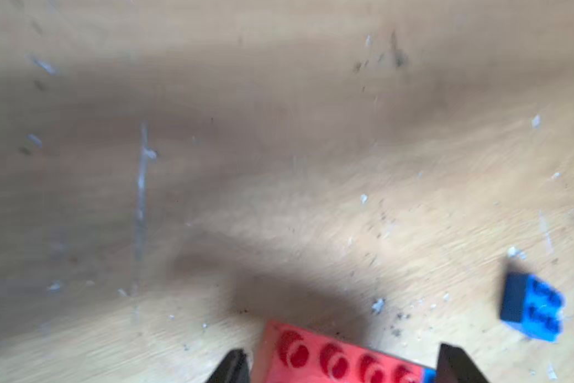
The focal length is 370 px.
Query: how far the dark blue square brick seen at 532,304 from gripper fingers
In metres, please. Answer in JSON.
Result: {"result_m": 0.198}
